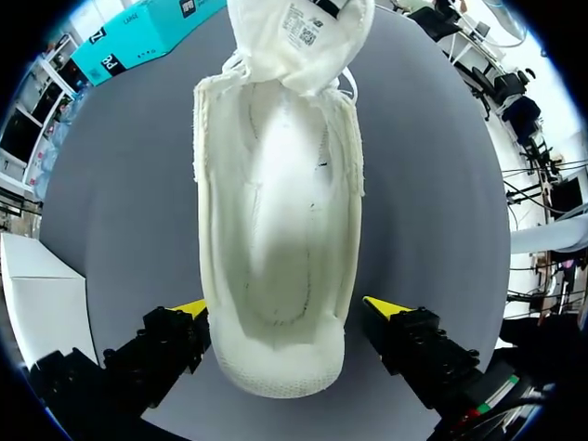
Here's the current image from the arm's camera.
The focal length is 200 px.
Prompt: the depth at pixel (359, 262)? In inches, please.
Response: About 6.6 inches.

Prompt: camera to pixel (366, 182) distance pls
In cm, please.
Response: It's roughly 18.1 centimeters from the lens.

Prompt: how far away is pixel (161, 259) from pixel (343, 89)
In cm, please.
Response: Estimated: 28.3 centimeters.

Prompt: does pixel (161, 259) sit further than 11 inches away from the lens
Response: nope

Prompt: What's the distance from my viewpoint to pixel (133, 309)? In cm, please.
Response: Pixel (133, 309) sits about 14.2 centimeters away.

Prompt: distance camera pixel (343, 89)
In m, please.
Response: 0.203 meters, roughly.

